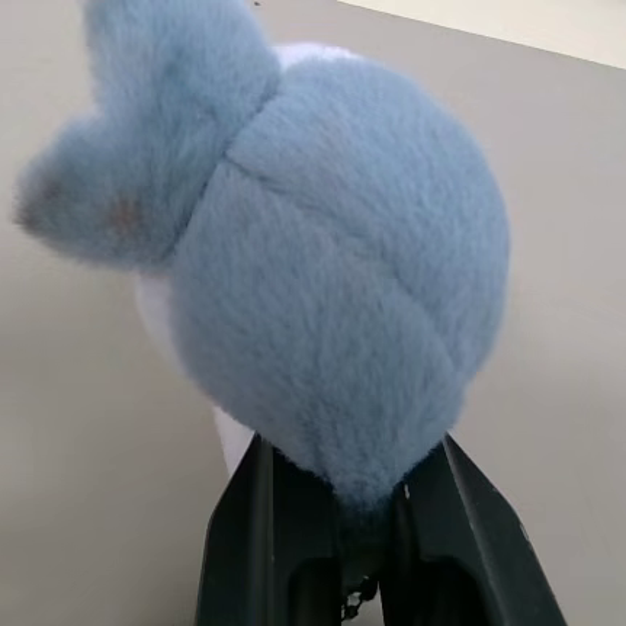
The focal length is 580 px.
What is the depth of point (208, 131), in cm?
6.2
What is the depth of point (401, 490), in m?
0.07
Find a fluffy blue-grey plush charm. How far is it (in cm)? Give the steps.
Location: (305, 217)
Edge pixels: (90, 51), (471, 377)
Apparent size = sqrt((471 - 90)^2 + (377 - 51)^2) = 501 px
True size: about 5.6 cm
Distance from the camera = focal length * true size / apparent size = 580 * 5.6 / 501 = 6.5 cm
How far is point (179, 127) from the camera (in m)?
0.06
